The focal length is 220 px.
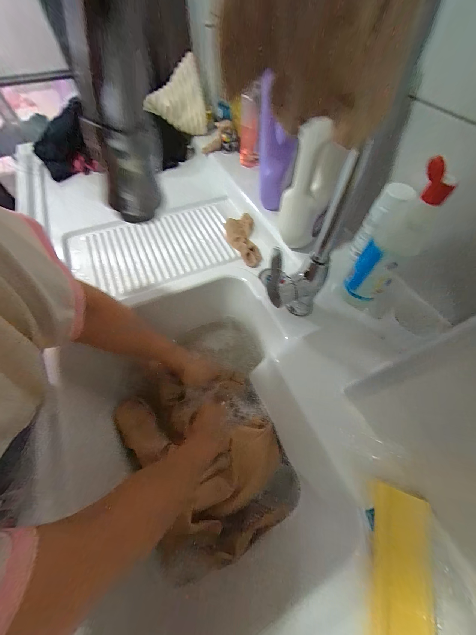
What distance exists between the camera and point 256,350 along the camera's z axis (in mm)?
506

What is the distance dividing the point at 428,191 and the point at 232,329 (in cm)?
39.9

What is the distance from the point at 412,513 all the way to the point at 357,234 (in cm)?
40.3

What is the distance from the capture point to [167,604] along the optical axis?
0.943 ft

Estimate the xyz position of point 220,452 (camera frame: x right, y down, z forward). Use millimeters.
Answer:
(-32, 251, 417)

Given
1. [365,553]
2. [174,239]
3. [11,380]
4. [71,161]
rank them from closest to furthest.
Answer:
1. [11,380]
2. [365,553]
3. [174,239]
4. [71,161]

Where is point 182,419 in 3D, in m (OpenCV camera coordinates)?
(-0.111, 0.202, 0.444)

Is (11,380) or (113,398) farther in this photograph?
(113,398)

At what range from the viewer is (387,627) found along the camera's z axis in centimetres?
20.6

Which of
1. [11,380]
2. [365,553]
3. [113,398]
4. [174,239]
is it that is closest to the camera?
[11,380]

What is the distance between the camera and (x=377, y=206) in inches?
14.14

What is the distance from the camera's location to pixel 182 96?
0.646 m

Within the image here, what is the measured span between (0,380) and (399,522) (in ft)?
1.408

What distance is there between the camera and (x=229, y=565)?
1.089 feet

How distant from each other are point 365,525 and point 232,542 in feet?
0.722

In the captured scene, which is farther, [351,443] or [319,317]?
[319,317]

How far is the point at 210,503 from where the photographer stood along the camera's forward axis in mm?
377

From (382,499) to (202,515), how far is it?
0.895 ft

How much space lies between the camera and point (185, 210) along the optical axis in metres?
0.567

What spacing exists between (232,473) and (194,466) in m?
0.070

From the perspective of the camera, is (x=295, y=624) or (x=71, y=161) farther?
(x=71, y=161)

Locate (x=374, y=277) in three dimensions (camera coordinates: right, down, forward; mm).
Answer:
(201, -59, 329)

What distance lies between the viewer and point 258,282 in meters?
0.452
